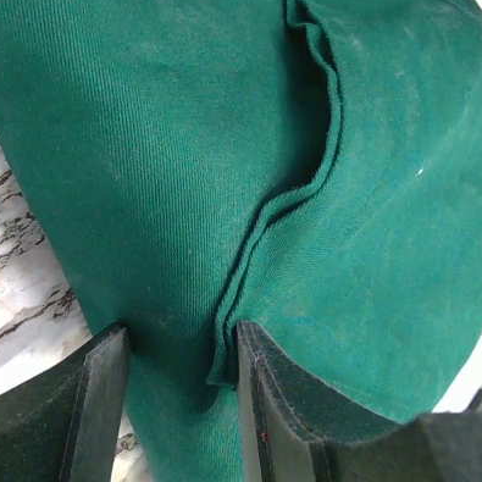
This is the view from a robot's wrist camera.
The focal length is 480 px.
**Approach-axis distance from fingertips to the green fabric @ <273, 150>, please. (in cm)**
3.5 centimeters

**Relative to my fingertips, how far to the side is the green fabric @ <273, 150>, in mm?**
right: 28 millimeters

